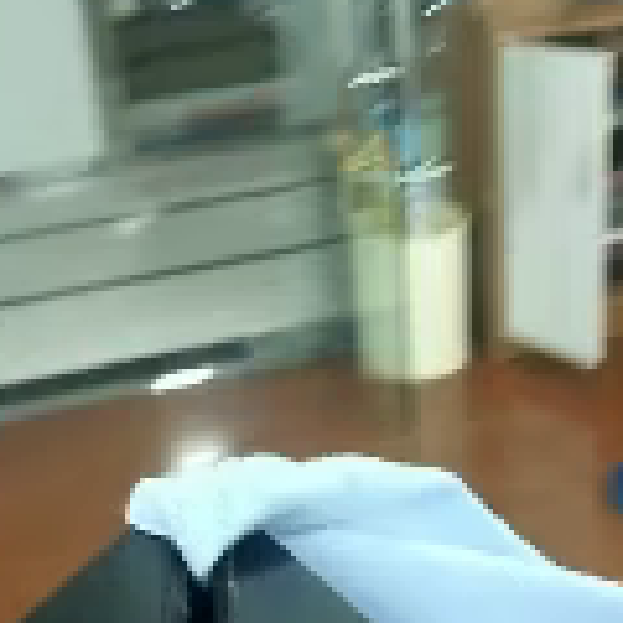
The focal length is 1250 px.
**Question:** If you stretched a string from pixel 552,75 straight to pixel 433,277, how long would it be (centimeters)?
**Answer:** about 33.8 centimeters

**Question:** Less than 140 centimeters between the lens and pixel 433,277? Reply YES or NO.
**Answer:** NO

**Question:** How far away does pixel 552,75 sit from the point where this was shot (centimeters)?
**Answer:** about 183.6 centimeters

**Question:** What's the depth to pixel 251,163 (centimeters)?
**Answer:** about 187.3 centimeters

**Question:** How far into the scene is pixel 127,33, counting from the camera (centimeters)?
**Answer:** about 174.9 centimeters

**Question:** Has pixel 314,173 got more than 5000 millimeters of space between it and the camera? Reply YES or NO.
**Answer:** NO

